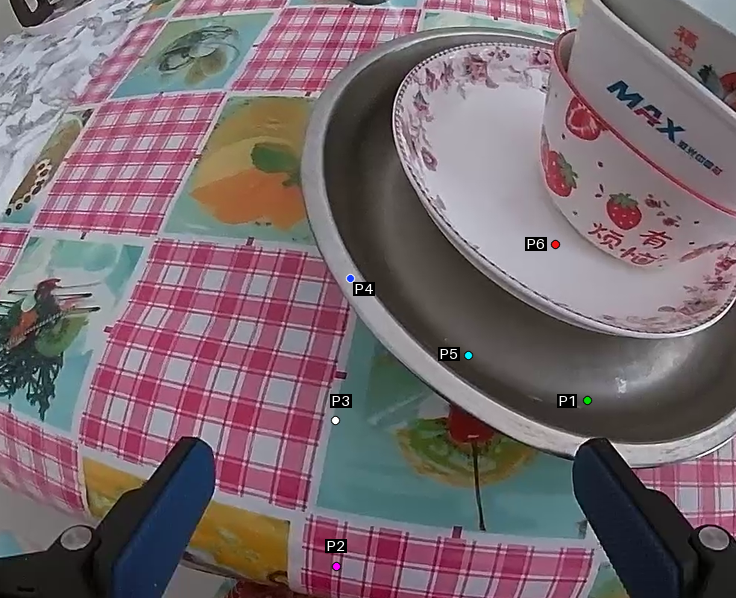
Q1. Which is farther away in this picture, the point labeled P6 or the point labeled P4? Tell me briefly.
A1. The more distant is the point labeled P6.

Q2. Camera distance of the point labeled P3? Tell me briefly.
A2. Its depth is about 18.8 centimeters.

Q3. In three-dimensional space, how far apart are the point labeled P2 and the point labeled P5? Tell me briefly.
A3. 10.4 centimeters

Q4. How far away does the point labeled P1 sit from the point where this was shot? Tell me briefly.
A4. Roughly 15.9 centimeters from the viewpoint.

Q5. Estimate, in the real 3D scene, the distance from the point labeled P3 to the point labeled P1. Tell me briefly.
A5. 10.3 centimeters

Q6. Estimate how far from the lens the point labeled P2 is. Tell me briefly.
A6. The point labeled P2 sits about 16.7 centimeters away.

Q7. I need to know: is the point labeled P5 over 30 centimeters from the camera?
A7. No.

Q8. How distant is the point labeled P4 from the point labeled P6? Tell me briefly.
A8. Straight line: 9.6 centimeters.

